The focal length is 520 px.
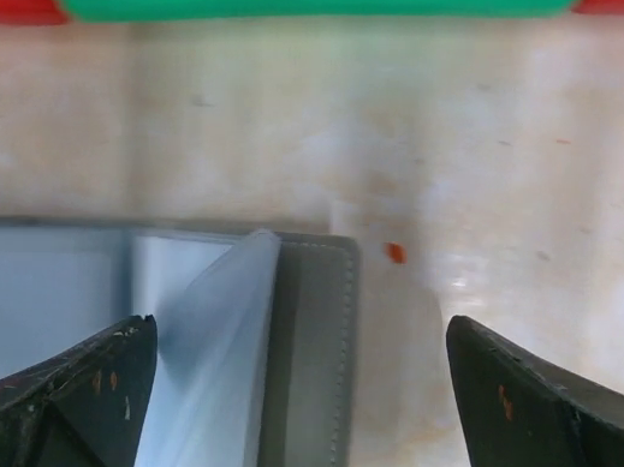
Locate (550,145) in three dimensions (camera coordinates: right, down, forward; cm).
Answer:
(7.2, -2.6, 15.7)

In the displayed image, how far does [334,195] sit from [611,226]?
3.35 inches

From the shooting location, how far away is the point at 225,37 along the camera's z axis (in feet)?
0.51

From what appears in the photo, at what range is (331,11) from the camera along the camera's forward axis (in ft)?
0.42

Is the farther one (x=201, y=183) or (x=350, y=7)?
(x=201, y=183)

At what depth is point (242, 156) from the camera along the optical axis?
158 mm

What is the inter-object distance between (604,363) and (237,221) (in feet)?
0.40

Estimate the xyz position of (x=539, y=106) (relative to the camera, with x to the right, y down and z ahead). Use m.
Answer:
(0.068, -0.038, 0.156)

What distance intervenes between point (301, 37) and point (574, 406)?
121 mm

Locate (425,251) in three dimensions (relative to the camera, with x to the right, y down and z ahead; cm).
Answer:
(3.5, 0.6, 15.9)

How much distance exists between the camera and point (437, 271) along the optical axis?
0.524 feet

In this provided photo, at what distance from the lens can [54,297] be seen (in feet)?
0.52

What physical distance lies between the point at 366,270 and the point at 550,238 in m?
0.06

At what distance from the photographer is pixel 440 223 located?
0.16m

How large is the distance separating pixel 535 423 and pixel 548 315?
0.260ft

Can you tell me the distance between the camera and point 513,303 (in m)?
0.16

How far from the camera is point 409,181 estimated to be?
15.8cm

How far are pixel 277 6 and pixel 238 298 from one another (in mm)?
79

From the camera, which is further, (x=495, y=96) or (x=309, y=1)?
(x=495, y=96)

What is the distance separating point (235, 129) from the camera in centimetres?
15.7
